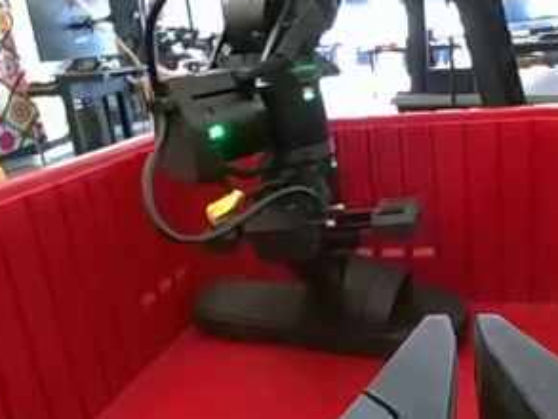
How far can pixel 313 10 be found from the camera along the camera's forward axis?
0.464 m

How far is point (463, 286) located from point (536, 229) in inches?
3.94

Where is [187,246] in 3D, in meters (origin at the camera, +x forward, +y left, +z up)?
(0.691, 0.093, -0.040)

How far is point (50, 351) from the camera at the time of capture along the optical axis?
0.498m

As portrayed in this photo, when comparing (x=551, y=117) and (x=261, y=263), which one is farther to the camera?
(x=261, y=263)

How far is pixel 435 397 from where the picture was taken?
70mm

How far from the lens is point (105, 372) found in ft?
1.814

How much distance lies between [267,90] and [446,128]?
0.702ft

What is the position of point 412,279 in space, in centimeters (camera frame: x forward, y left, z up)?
(65.3, -14.5, -7.5)

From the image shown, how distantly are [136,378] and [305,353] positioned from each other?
0.154 metres

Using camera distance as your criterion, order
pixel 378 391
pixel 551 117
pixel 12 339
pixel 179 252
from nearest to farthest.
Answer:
pixel 378 391 < pixel 12 339 < pixel 551 117 < pixel 179 252

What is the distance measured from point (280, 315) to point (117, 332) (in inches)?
5.86

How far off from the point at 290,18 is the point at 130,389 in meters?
0.350

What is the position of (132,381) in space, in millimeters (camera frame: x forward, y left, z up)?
(585, 128, -156)

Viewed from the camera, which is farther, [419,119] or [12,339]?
[419,119]

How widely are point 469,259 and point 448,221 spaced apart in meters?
0.047

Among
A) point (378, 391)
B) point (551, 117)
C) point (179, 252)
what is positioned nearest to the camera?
point (378, 391)

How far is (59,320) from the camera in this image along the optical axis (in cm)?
50.8

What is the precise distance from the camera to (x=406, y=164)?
0.621 m

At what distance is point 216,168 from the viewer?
1.505ft

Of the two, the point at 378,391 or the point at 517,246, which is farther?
the point at 517,246

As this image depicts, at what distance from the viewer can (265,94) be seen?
46.9 cm

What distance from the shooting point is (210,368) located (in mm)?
594
